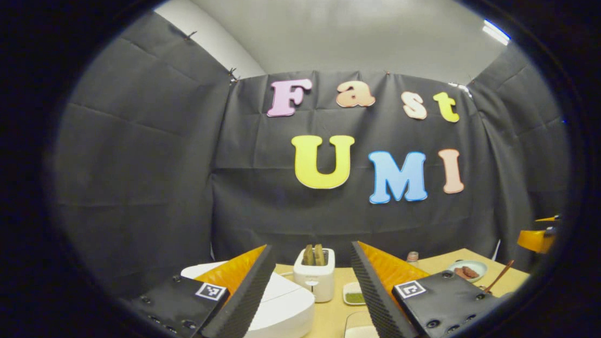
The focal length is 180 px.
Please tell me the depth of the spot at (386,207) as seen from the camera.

31.8 inches

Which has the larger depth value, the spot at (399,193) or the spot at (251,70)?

the spot at (251,70)

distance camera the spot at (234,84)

49.0 inches

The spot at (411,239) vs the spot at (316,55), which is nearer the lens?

the spot at (411,239)

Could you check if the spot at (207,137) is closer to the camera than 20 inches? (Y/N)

N

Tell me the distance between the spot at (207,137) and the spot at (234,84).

24.6 inches

